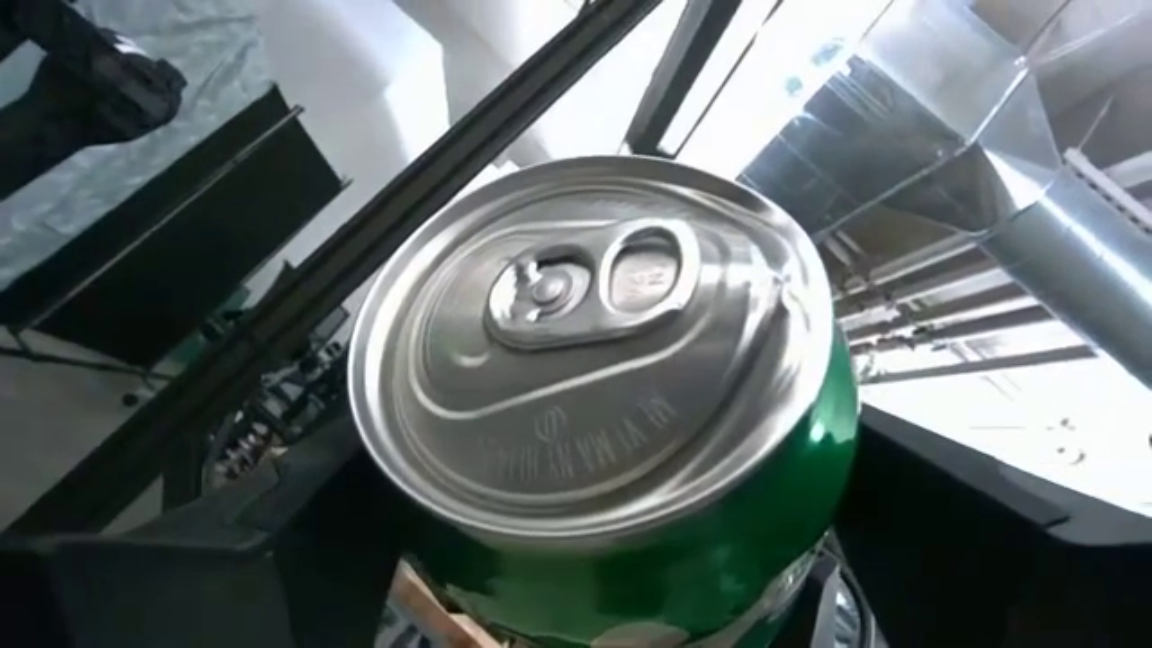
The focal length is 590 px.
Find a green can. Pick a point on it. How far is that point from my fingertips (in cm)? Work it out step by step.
Where the fingertips would meet: pixel (629, 418), depth ≈ 10.9 cm
Green can: pixel (605, 405), depth ≈ 7.2 cm
Ahead = object depth − fingertip depth = 7.2 − 10.9 = -3.7 cm
Right of the fingertips ≈ -0.6 cm
Down from the fingertips ≈ -0.8 cm
Distance = √(ahead² + right² + down²) = √((-3.7)² + (-0.6)² + (-0.8)²) = 3.8 cm
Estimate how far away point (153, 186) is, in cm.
288.5
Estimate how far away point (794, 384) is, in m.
0.068
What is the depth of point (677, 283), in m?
0.075
